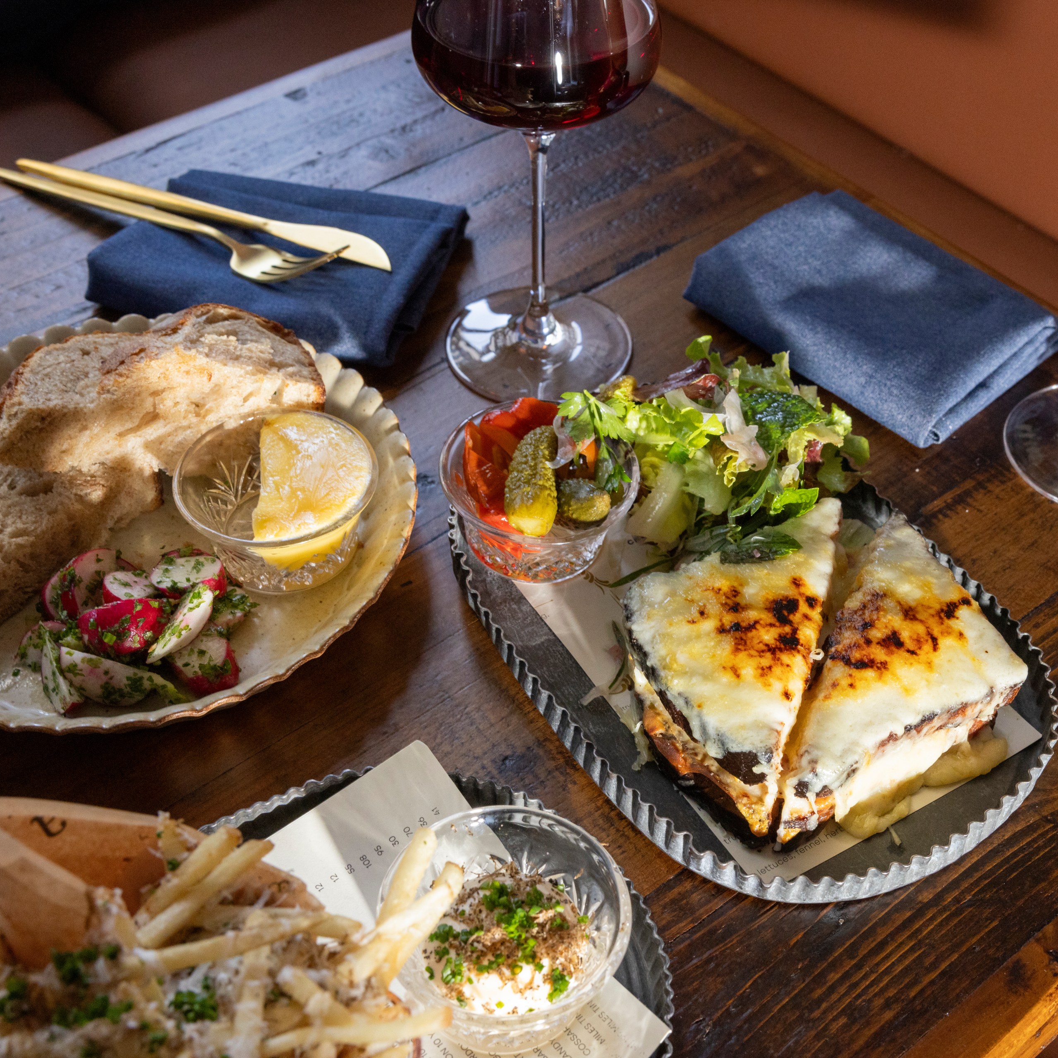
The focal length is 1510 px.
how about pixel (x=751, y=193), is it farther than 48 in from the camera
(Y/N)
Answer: N
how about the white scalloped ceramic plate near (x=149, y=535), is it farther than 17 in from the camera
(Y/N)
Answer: Y
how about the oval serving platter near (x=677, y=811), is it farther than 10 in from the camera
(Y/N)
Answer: Y
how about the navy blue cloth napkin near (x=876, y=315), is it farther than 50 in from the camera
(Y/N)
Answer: N
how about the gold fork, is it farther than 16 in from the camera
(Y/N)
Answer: Y
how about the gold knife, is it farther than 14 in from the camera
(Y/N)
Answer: Y
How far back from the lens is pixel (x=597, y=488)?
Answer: Roughly 24.5 in from the viewpoint.
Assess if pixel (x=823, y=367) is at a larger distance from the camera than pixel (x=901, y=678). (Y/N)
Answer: Y
